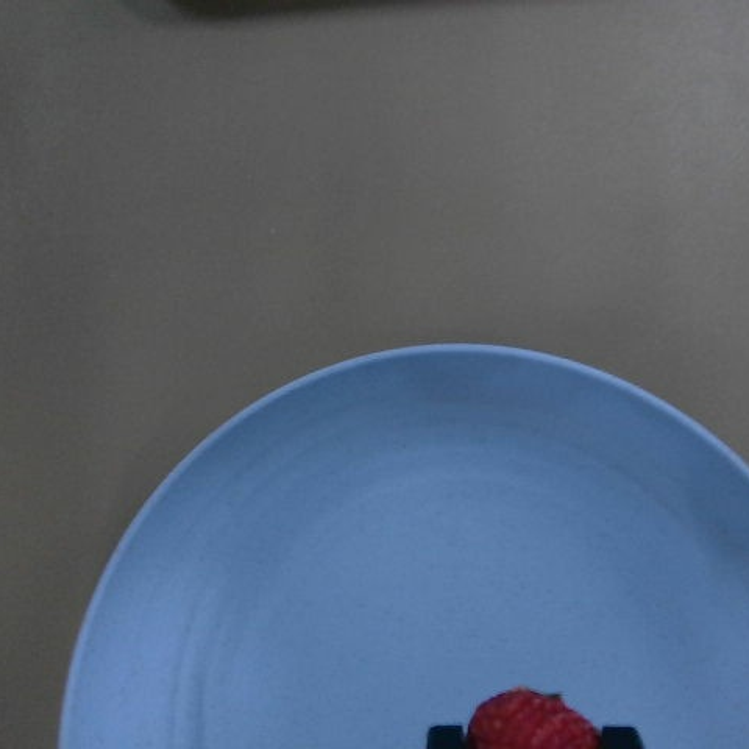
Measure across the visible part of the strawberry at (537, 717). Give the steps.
Physical span: about 2.2 cm
Edge pixels: (472, 717), (584, 717)
Apparent span = 584 - 472 = 112 px
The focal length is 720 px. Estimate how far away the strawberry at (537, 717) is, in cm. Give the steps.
Distance = focal length * physical span / apparent span = 720 * 2.2 / 112 = 14.1 cm
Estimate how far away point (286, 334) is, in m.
0.251
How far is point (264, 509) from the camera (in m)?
0.229
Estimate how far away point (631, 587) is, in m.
0.222
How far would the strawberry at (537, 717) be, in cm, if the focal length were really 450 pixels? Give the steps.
Distance = focal length * physical span / apparent span = 450 * 2.2 / 112 = 8.8 cm
